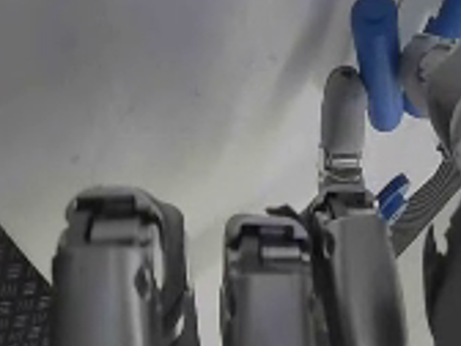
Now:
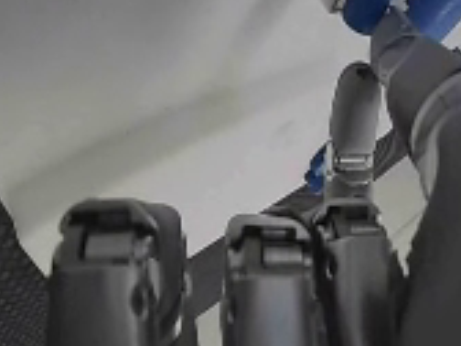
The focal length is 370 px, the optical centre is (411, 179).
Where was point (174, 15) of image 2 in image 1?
[201, 152]
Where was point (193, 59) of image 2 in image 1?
[225, 177]
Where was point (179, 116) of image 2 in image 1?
[224, 222]
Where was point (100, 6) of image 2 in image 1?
[139, 167]
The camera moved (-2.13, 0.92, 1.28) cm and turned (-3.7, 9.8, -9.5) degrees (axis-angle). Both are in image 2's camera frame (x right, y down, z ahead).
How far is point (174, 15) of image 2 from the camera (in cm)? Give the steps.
Same point in image 1: (201, 152)
Lens distortion: too large to triangulate
Depth by eye ≈ 8.7 cm
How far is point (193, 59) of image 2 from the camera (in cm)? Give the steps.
Same point in image 1: (225, 177)
Lens distortion: too large to triangulate
Depth by eye ≈ 10.9 cm
